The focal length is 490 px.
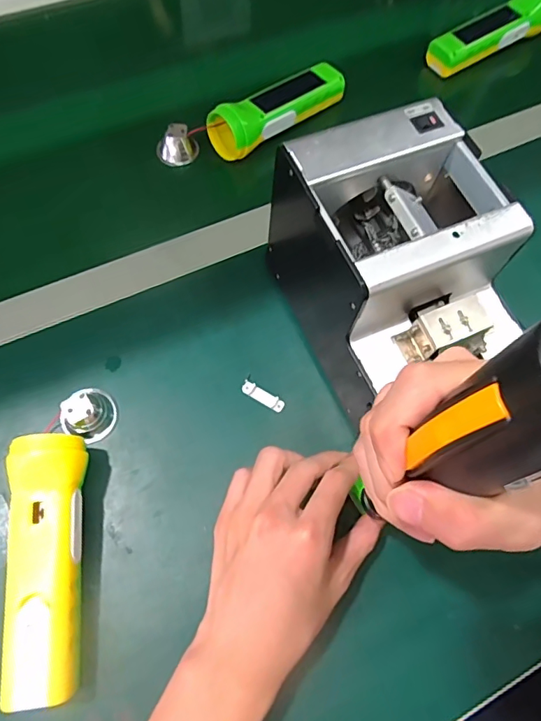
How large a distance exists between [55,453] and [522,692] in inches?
18.23

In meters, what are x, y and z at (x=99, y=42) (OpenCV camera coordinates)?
(-0.340, -0.634, 0.973)

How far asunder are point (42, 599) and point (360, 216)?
1.127 ft

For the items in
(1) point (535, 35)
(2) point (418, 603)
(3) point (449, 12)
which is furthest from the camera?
(3) point (449, 12)

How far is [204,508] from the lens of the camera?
1.216ft

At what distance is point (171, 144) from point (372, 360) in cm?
33.2

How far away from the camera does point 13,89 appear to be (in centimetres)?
98.6

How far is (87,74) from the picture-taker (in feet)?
3.32

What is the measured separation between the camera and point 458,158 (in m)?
0.34

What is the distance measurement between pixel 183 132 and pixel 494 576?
49.0cm

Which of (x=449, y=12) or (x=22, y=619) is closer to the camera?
(x=22, y=619)

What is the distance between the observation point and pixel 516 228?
30.5cm

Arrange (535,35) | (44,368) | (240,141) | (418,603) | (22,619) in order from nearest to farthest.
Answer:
(22,619)
(418,603)
(44,368)
(240,141)
(535,35)

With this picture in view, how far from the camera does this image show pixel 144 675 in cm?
32.3

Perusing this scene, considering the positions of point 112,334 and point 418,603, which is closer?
point 418,603

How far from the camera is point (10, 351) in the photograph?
409 millimetres

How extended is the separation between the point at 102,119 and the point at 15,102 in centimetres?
17.2

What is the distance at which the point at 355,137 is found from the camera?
329mm

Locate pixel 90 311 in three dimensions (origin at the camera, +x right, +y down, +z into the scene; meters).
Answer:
(-0.154, -0.042, 0.419)

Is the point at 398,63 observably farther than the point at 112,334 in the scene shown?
Yes

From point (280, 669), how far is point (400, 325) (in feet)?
0.76

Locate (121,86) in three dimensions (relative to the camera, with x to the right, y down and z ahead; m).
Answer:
(-0.320, -0.588, 1.048)

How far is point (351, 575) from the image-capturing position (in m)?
0.32
